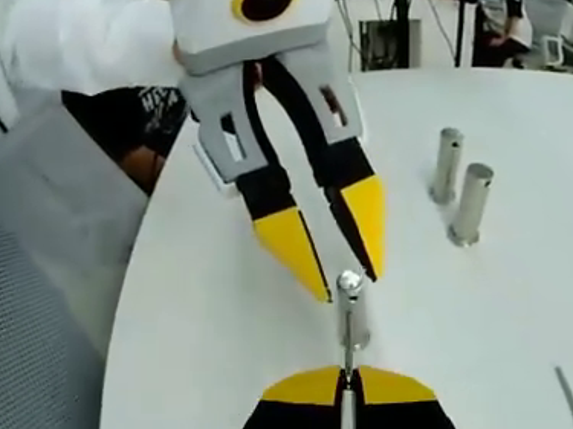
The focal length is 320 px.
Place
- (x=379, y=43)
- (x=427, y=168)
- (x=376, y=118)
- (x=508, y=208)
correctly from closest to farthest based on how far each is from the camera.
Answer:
(x=508, y=208) → (x=427, y=168) → (x=376, y=118) → (x=379, y=43)

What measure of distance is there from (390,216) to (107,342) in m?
0.270

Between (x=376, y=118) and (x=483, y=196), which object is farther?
(x=376, y=118)

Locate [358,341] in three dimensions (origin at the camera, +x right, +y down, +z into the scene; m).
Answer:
(0.041, 0.076, 0.179)

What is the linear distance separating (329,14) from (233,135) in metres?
0.076

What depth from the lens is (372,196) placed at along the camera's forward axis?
0.150m

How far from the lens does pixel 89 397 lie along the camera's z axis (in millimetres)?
196

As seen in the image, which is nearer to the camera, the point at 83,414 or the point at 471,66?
the point at 83,414

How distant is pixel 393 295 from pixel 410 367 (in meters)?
0.053

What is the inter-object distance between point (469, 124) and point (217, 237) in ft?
1.088

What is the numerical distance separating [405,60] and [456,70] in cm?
32.6

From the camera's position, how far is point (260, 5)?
0.373 ft

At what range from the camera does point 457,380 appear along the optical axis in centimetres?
15.0

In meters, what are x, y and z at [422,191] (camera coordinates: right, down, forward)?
(0.123, -0.022, 0.277)

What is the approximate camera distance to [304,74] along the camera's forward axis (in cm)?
15.8

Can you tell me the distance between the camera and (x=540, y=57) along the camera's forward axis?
5.239ft

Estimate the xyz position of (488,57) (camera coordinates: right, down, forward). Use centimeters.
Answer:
(139.4, -115.9, 179.4)

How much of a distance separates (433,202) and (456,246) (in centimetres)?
5.4

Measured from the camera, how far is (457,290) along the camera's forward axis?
0.196 meters

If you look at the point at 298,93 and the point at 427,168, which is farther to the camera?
the point at 427,168

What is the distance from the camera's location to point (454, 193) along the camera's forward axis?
0.260 meters

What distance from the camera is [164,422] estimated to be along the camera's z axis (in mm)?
164

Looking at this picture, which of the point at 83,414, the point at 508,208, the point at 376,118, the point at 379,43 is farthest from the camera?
the point at 379,43
